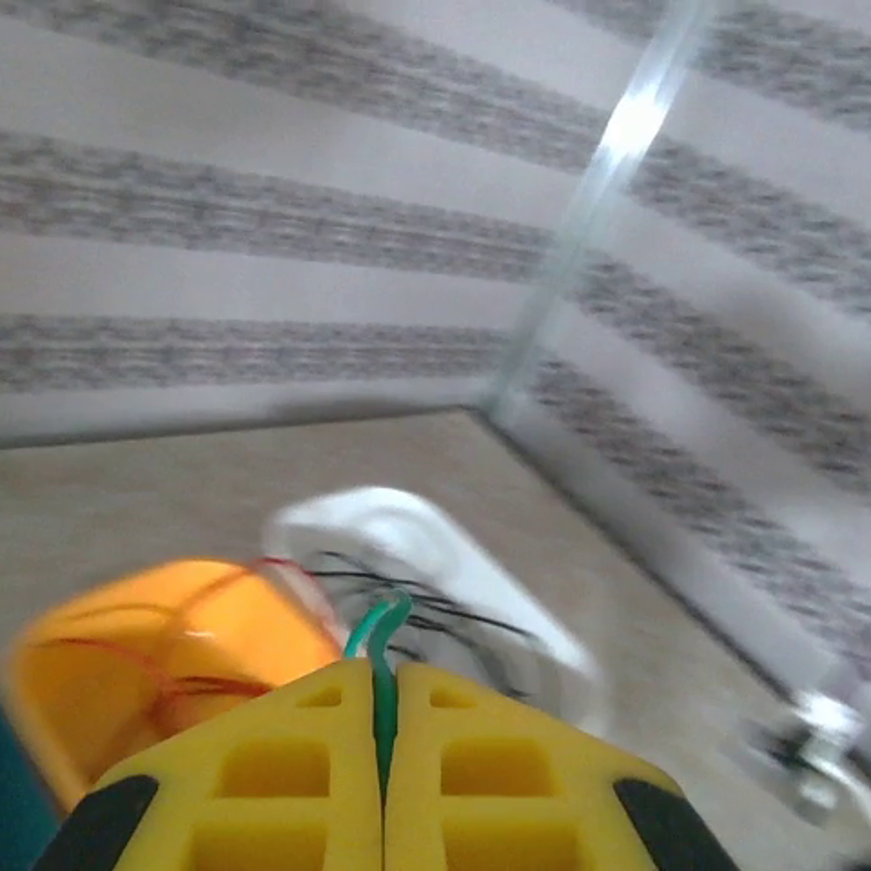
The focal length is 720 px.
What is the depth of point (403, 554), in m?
0.604
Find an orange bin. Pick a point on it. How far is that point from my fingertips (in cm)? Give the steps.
Where the fingertips would meet: at (384, 702), depth ≈ 9.4 cm
Orange bin: at (93, 672), depth ≈ 41.9 cm
Forward = object depth - fingertip depth = 41.9 - 9.4 = 32.5 cm
Right of the fingertips ≈ -16.9 cm
Down from the fingertips ≈ 10.2 cm
Straight-line distance = √(forward² + right² + down²) = √(32.5² + (-16.9)² + 10.2²) = 38.0 cm
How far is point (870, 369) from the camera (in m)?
0.634
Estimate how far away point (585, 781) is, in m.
0.064
